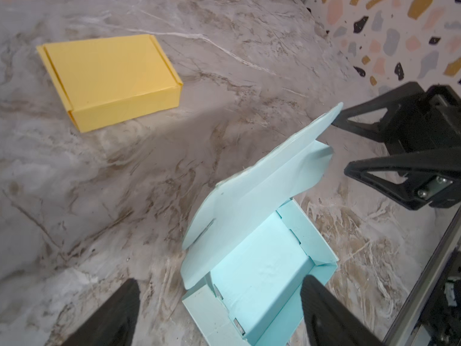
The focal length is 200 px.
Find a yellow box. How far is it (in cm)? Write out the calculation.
Location: (116, 78)
Endpoints: (56, 90), (168, 59)
Size in pixels = √((168 − 56)² + (90 − 59)²) = 116 px
Physical size ≈ 15.3 cm
Depth = focal length × physical size / size in pixels = 200 × 15.3 / 116 = 26.4 cm
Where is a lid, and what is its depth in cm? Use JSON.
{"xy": [268, 190], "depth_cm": 19.1}
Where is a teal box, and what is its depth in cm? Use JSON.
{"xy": [254, 244], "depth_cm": 29.3}
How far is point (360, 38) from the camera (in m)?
0.599
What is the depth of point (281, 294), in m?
0.279
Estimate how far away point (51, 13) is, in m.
0.330
